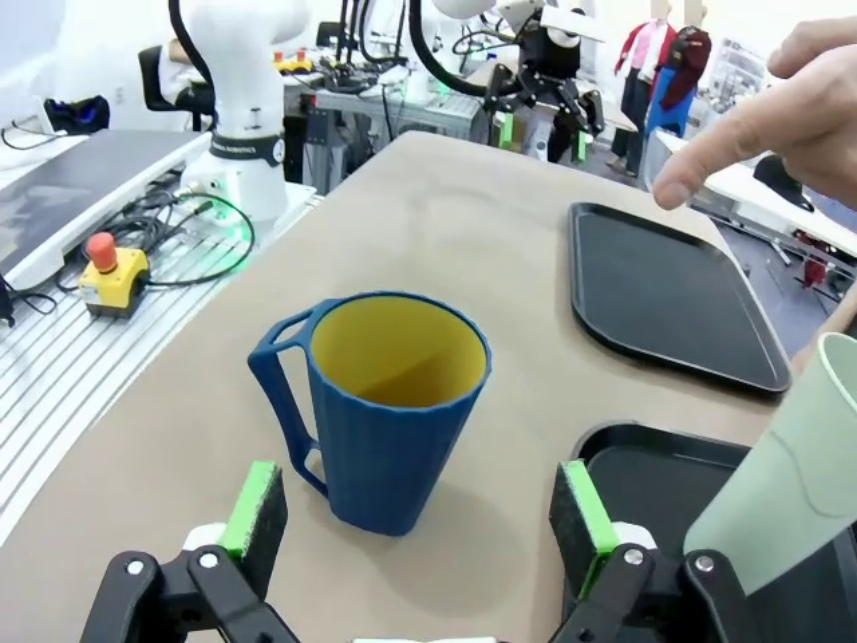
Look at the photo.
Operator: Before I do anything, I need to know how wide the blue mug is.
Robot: The blue mug: about 9.9 cm.
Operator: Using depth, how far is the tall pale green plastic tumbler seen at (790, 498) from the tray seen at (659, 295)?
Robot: 36.7 cm
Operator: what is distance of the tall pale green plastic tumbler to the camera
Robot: Its depth is about 17.6 cm.
